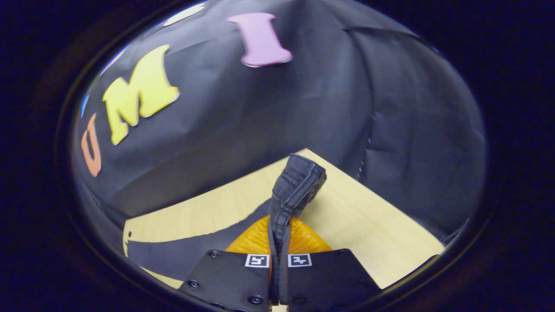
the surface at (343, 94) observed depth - 46.6 centimeters
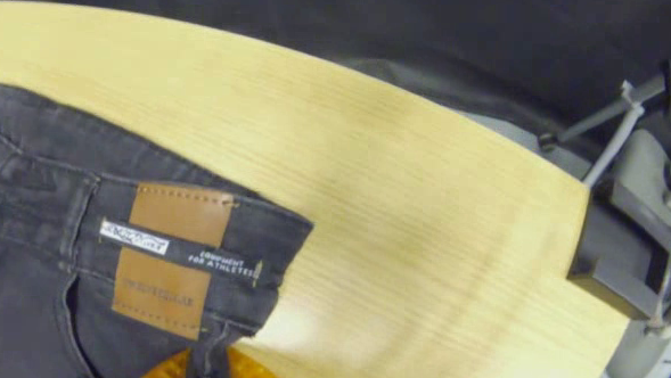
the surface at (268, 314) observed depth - 14.0 centimeters
